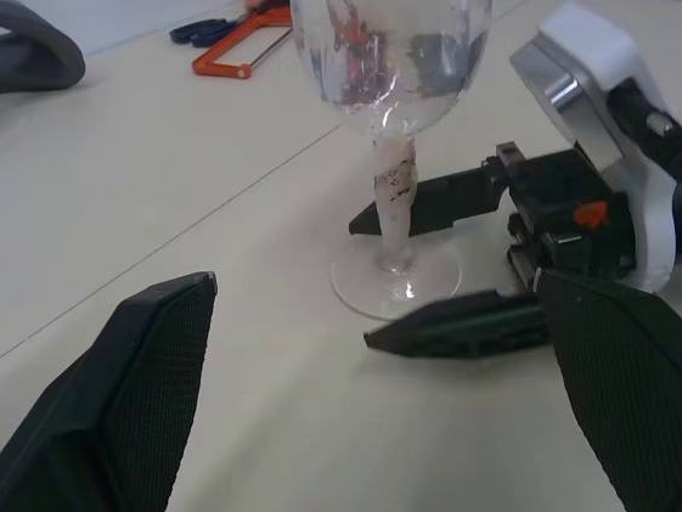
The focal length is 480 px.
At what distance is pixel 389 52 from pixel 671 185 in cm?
9.9

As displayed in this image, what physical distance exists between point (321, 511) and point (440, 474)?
0.043m

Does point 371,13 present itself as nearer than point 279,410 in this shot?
Yes

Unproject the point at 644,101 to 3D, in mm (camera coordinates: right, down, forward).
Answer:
(81, -41, 127)

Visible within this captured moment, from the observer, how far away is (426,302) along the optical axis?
8.99 inches

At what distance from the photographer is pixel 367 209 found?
0.780 ft

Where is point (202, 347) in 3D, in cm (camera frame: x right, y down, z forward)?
(-2.6, 1.8, 9.2)

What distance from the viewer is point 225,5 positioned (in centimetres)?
70.5

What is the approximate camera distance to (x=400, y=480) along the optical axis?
0.551 feet

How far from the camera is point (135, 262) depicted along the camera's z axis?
0.274 meters

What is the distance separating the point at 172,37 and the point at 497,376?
0.591m

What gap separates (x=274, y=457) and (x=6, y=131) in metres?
0.417

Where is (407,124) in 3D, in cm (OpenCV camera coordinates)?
(2.3, -4.5, 16.5)

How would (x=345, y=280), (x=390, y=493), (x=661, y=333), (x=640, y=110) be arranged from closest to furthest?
1. (x=661, y=333)
2. (x=640, y=110)
3. (x=390, y=493)
4. (x=345, y=280)

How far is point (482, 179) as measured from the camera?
22.7 cm

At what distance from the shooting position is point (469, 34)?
0.477 feet

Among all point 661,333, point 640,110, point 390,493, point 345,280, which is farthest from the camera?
point 345,280

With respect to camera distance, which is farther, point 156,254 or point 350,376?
point 156,254

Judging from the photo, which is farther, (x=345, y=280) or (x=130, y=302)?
(x=345, y=280)

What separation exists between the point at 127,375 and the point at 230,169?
0.294 metres

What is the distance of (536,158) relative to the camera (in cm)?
19.2

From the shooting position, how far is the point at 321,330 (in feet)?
0.732

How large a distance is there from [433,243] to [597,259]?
0.315 ft
